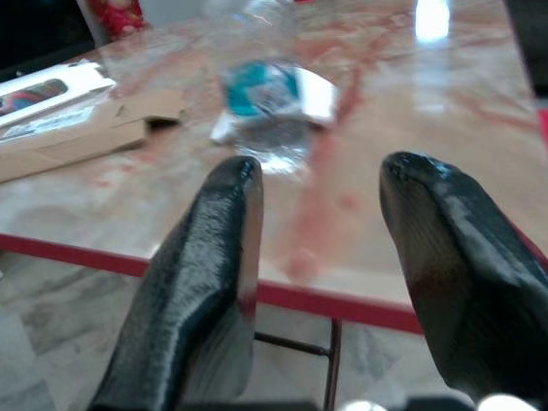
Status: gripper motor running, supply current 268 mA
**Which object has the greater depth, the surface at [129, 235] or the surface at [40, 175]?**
The surface at [40, 175]

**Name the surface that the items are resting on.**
A marble-patterned tabletop

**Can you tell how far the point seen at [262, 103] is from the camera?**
24.7 cm

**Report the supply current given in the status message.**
268 mA

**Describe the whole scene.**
Two dark gripper fingers reach toward a glossy, marble-patterned table with a red edge. On it are a clear plastic item with a teal and white label and, to the left, some brown cardboard packaging with a white part. A tiled floor is visible below the table.

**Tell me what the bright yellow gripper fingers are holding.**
The fingers are black, and they hold nothing.

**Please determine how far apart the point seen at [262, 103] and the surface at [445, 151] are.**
12.2 cm

